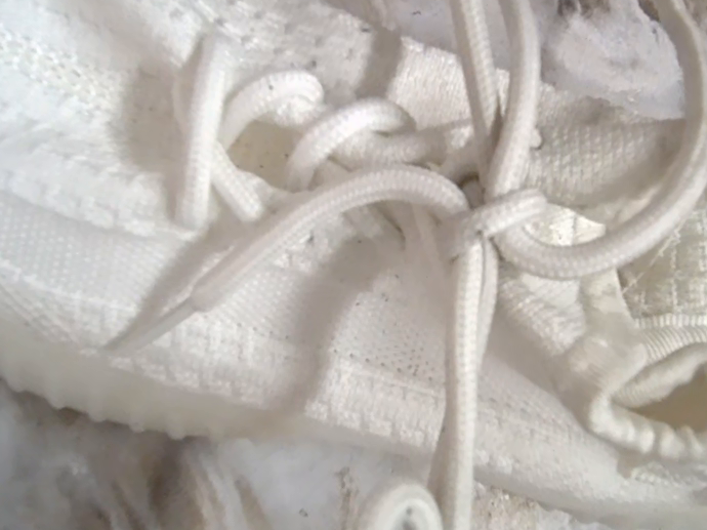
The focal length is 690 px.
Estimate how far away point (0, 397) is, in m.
0.142
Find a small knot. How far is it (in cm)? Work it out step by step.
Position in the image: (515, 206)
Opposite edges: (442, 244), (543, 195)
Size in the image = √((543 - 442)² + (244 - 195)²) = 112 px
Real size ≈ 1.6 cm
Depth = focal length × real size / size in the image = 690 × 1.6 / 112 = 9.9 cm
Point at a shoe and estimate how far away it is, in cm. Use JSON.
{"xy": [208, 206], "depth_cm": 11.3}
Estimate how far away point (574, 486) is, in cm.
12.4
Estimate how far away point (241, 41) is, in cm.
11.9
